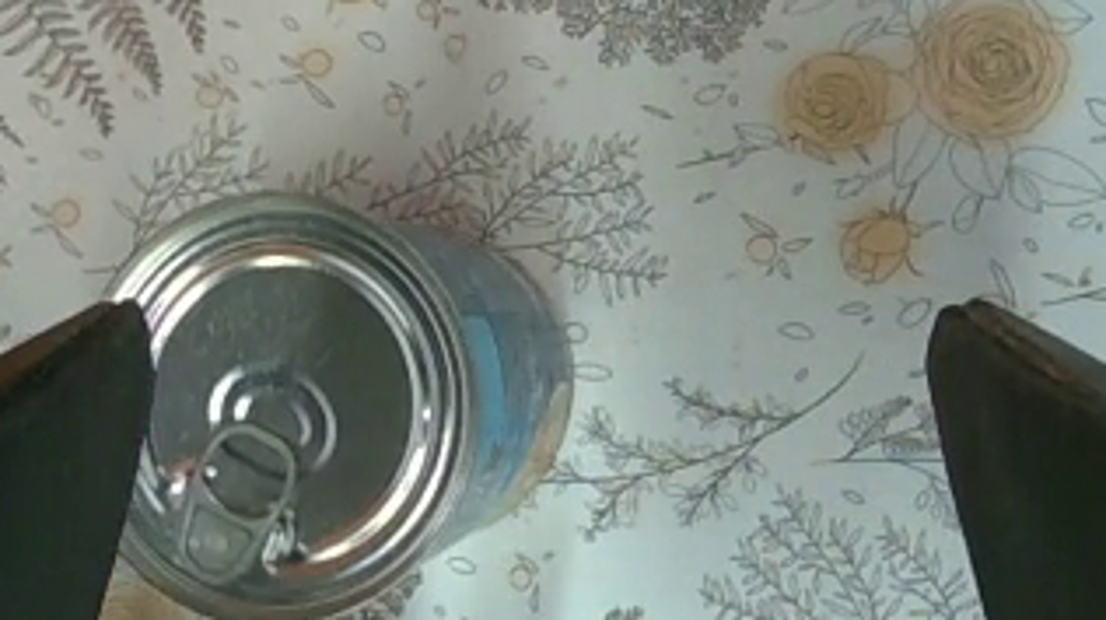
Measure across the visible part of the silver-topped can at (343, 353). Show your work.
Real span ≈ 7.6 cm
Endpoints: (338, 208), (354, 604)
Apparent span = √((354 - 338)² + (604 - 208)²) = 396 px
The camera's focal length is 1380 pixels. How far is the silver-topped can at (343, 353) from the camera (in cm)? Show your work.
Distance = focal length · real span / apparent span = 1380 · 7.6 / 396 = 26.5 cm
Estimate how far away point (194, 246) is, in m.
0.274
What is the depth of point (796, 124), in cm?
36.7
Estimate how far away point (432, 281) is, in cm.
26.8
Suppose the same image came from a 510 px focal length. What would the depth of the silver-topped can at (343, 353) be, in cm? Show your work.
Distance = focal length · real span / apparent span = 510 · 7.6 / 396 = 9.8 cm
